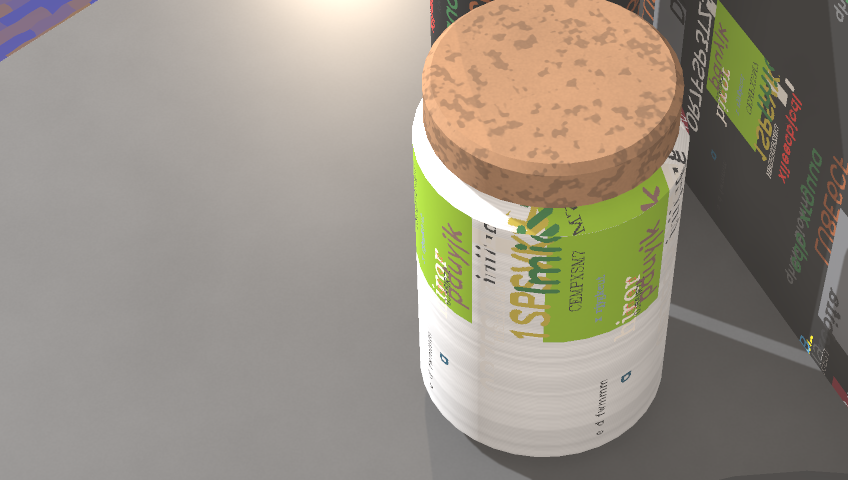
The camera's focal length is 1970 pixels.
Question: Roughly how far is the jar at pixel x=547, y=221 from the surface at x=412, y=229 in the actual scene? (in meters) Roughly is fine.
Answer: around 0.14 m

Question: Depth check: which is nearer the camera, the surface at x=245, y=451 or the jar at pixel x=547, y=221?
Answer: the jar at pixel x=547, y=221

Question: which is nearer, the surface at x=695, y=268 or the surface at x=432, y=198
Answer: the surface at x=432, y=198

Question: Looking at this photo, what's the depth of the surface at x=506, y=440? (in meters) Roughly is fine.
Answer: around 0.53 m

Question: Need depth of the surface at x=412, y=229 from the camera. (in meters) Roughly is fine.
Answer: around 0.59 m

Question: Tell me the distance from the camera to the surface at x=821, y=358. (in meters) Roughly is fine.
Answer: around 0.55 m

